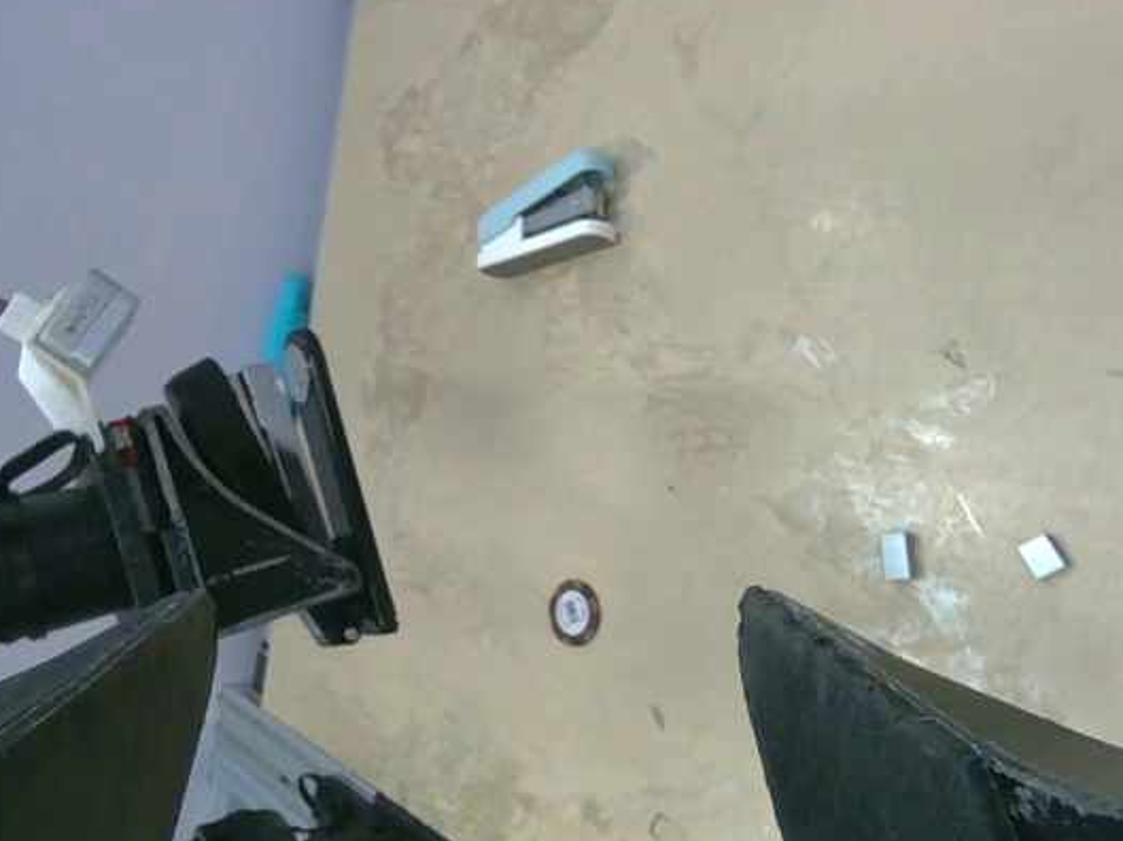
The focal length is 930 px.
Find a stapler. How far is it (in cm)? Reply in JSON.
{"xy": [550, 226], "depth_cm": 55.6}
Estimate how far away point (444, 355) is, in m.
0.668
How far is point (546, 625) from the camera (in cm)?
57.5
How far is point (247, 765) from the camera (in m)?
0.845
